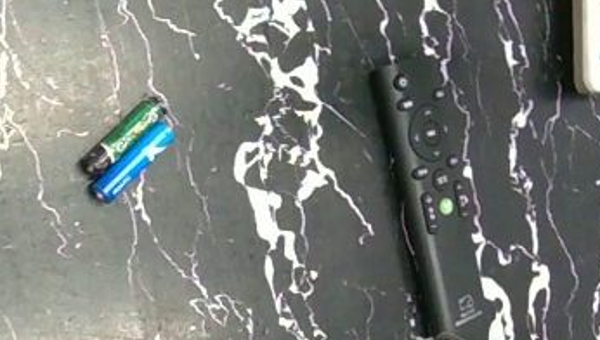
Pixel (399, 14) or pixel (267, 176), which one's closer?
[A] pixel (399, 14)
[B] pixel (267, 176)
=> [B] pixel (267, 176)
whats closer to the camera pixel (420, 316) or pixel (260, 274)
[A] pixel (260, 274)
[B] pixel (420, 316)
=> [A] pixel (260, 274)
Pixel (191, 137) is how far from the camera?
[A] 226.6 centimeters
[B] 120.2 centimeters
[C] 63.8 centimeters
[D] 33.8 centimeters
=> [D] 33.8 centimeters
